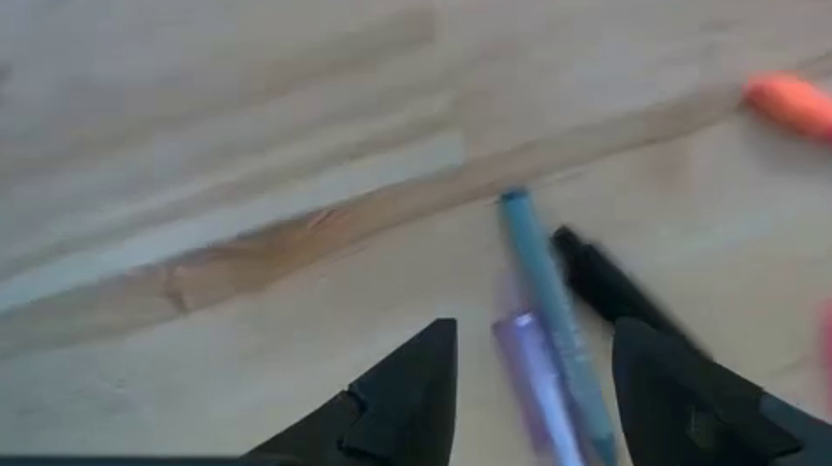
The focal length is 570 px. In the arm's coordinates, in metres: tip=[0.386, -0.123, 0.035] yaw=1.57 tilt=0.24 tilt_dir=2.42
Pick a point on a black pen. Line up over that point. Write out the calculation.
Black pen: at (603, 287)
Spot straight below the gripper: (503, 290)
Error right in the image ≈ 0.027 m
Error up in the image ≈ 0.001 m
Image right, in the arm's axes = (cos(yaw), sin(yaw)) = (cos(1.57), sin(1.57)) = (0.001, 1.000)
Image up, in the arm's axes = (-sin(yaw), cos(yaw)) = (-1.000, 0.001)
Move = error right × image right + error up × image up = 0.027 × (0.001, 1.000) + 0.001 × (-1.000, 0.001) = (-0.001, 0.027) m
New position = tip + move = (0.386, -0.123) + (-0.001, 0.027) = (0.385, -0.096) m
Distance to move = √((-0.001)² + 0.027²) = 0.027 m
Lined up before moving (within 0.02 m)? 0.027 ≥ 0.02, so no
